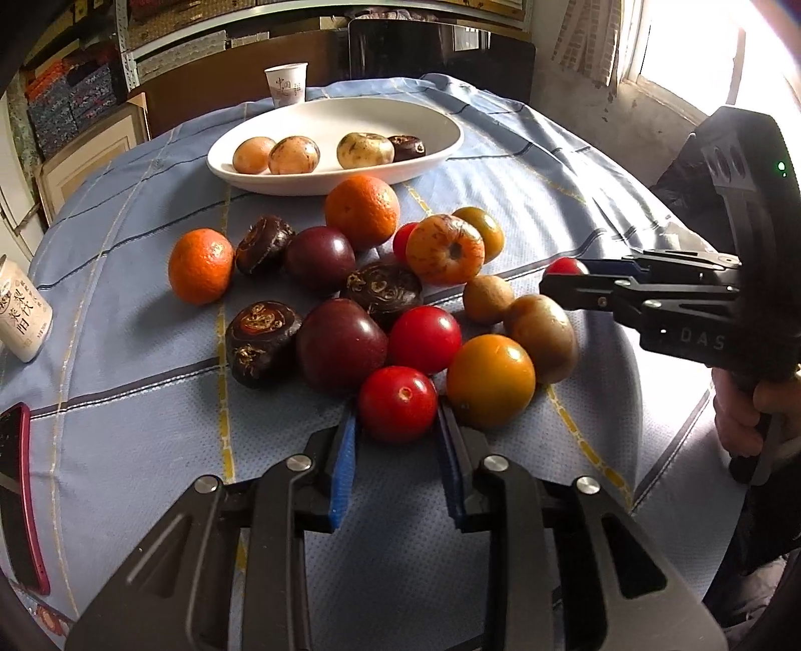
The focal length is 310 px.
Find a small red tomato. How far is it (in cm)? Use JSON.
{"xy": [398, 401], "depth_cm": 10.4}
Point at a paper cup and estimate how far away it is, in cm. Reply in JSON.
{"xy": [286, 85], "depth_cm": 36.0}
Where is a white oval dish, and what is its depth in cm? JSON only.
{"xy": [331, 119], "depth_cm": 32.9}
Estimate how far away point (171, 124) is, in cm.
78.2
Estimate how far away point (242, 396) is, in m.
0.136
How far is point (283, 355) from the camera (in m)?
0.131
